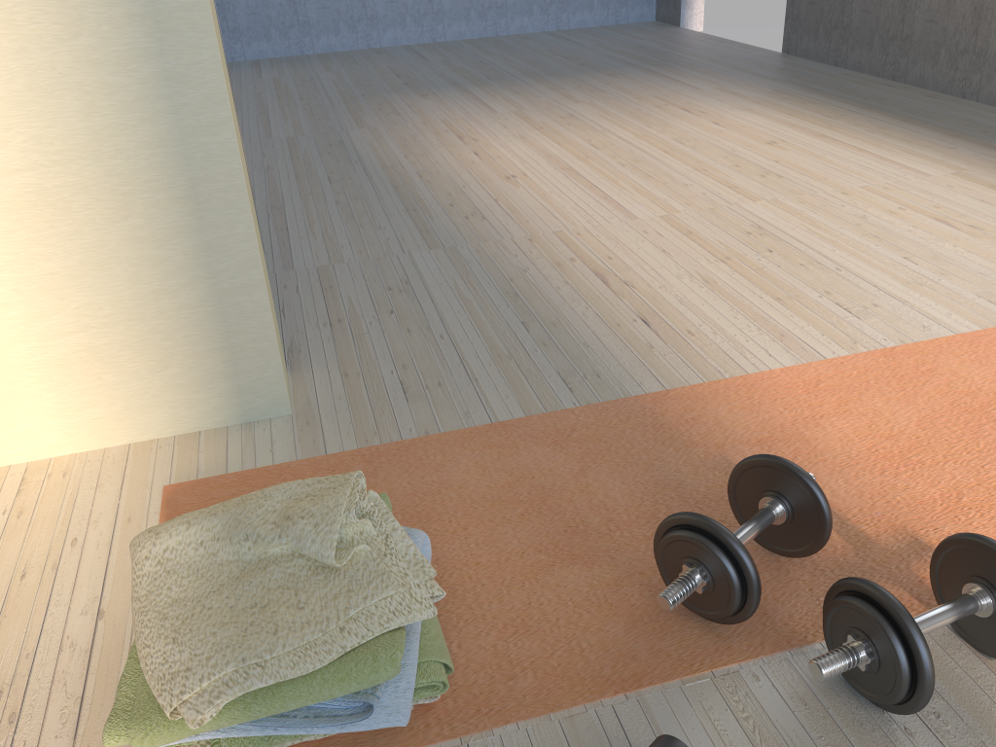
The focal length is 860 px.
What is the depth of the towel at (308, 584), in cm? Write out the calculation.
Edges: (138, 660), (408, 532)
Physical size ≈ 40.6 cm
Size in pixels = √((408 - 138)² + (660 - 532)²) = 299 px
Distance = focal length · physical size / size in pixels = 860 · 40.6 / 299 = 116.8 cm
